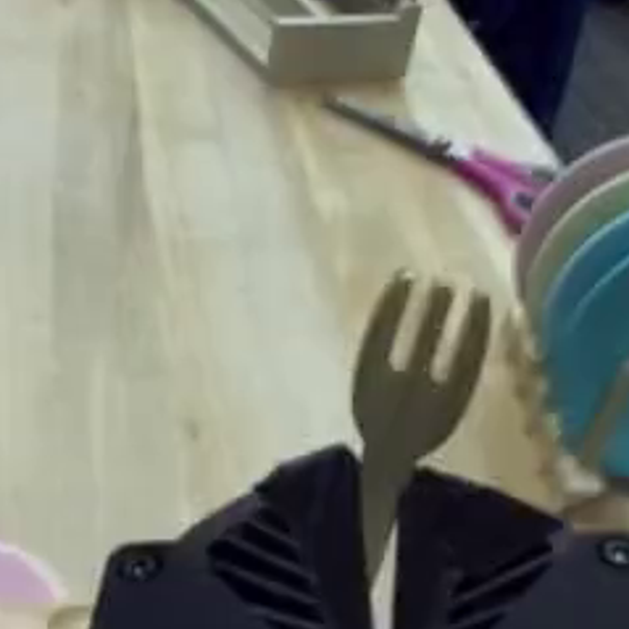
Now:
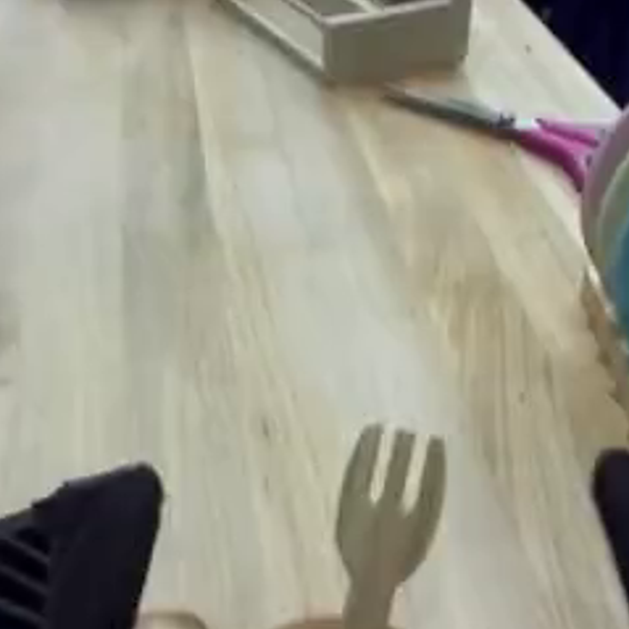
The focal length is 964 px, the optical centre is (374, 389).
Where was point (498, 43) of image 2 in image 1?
[436, 62]
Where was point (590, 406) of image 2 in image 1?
[501, 435]
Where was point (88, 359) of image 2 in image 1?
[14, 337]
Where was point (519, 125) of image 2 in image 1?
[455, 152]
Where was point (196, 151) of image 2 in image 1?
[134, 132]
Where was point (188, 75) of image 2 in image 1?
[129, 49]
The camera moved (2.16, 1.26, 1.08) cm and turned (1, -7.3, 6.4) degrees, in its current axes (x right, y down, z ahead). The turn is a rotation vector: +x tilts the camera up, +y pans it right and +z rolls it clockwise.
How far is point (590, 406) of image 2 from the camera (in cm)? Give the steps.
Match in image 1: (501, 435)
Lens distortion: small
Corrected for the turn = (501, 435) rotated by (-1, 7.3, -6.4) degrees = (634, 431)
Parallax in x = 634 − 590 = 44 px
Pixels from centre = 634 − 374 = 260 px
Depth = (focal length × move right − pixels from centre × move ahead) ÷ parallax = (964 × 2.16 − 260 × 1.08) ÷ 44 = (2082.24 − 280.8) ÷ 44 = 1801.44 ÷ 44 = 40.9 cm
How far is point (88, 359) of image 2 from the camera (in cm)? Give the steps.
Match in image 1: (14, 337)
Lens distortion: small
Corrected for the turn = (14, 337) rotated by (-1, 7.3, -6.4) degrees = (146, 388)
Parallax in x = 146 − 88 = 58 px
Pixels from centre = 146 − 374 = -228 px
Depth = (focal length × move right − pixels from centre × move ahead) ÷ parallax = (964 × 2.16 − (-228) × 1.08) ÷ 58 = (2082.24 − (-246.24)) ÷ 58 = 2328.48 ÷ 58 = 40.1 cm
